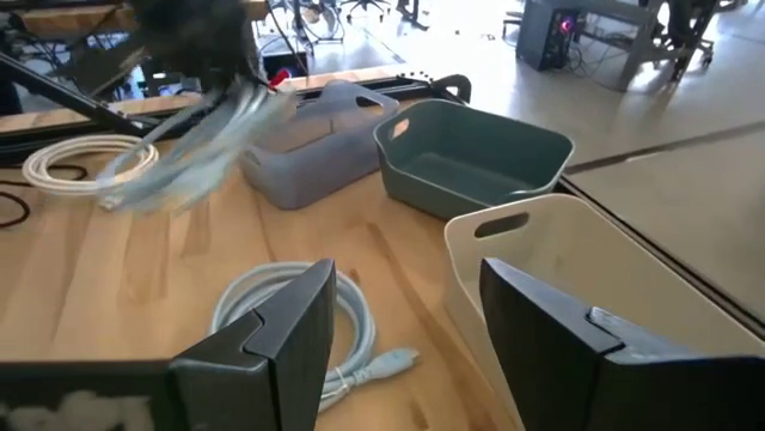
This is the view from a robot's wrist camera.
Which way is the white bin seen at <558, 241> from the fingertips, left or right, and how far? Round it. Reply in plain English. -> From here, 16 centimetres to the right.
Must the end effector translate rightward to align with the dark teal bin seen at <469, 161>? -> Yes.
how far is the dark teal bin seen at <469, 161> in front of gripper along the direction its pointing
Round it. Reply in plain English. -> 42 centimetres in the pointing direction.
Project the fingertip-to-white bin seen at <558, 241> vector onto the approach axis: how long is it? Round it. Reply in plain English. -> About 24 centimetres.
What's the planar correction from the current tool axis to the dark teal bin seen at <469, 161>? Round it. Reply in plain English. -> The gripper should go 11 centimetres to the right and 6 centimetres down.
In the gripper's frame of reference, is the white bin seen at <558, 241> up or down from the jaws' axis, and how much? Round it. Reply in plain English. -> The up/down offset of the white bin seen at <558, 241> from the tool axis, in the end effector's frame, is 10 centimetres down.
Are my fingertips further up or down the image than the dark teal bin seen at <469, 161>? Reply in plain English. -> In the image, the fingertips appear further down.
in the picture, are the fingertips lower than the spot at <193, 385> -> No.
